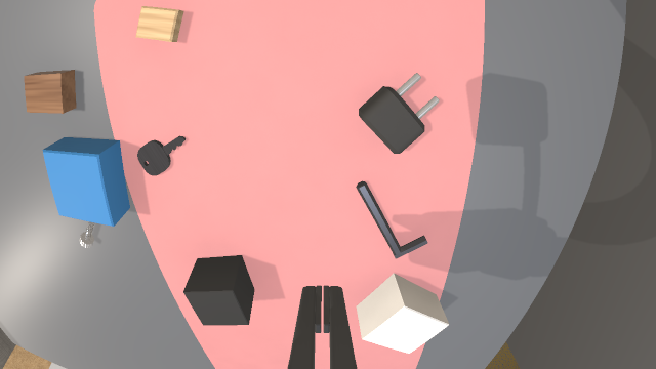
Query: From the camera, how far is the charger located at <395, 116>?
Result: approximately 6.4 inches
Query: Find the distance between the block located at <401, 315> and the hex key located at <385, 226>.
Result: approximately 2.9 inches
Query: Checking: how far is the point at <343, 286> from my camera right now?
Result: approximately 9.7 inches
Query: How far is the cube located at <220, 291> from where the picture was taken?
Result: approximately 7.5 inches
